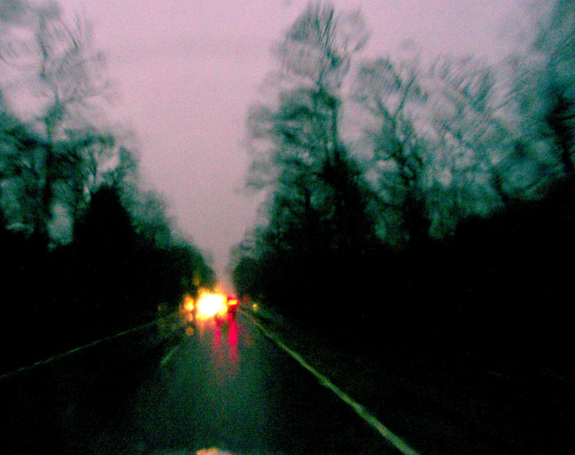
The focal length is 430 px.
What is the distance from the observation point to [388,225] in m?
24.2

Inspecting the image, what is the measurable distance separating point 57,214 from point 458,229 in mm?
24502

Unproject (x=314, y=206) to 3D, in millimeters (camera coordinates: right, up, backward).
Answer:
(2588, 1990, -44689)

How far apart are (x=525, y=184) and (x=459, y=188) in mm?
2428

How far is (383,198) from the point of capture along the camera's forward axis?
87.3 feet

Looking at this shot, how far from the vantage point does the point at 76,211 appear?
1111 inches

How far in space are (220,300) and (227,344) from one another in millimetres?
3045

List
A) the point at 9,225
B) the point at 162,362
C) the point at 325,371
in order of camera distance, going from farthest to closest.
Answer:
the point at 9,225
the point at 162,362
the point at 325,371

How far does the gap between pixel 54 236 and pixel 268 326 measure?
1651 cm

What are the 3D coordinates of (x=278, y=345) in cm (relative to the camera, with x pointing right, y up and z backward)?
(-28, -386, -1414)

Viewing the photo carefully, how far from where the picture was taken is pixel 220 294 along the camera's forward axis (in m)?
29.2

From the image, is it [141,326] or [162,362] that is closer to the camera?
[162,362]

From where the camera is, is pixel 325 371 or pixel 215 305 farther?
pixel 215 305

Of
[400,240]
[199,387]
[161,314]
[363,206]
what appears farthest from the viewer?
[161,314]

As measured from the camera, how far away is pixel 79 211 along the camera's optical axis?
28171mm

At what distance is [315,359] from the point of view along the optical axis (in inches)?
415

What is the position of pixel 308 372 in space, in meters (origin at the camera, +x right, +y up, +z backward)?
(0.45, -2.92, -8.68)

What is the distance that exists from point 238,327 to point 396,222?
1211 cm

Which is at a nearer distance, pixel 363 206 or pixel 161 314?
pixel 363 206

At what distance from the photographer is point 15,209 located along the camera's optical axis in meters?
26.3

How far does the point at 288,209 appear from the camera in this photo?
45.8m

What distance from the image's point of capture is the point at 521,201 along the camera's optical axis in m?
15.1

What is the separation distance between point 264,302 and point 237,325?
807cm
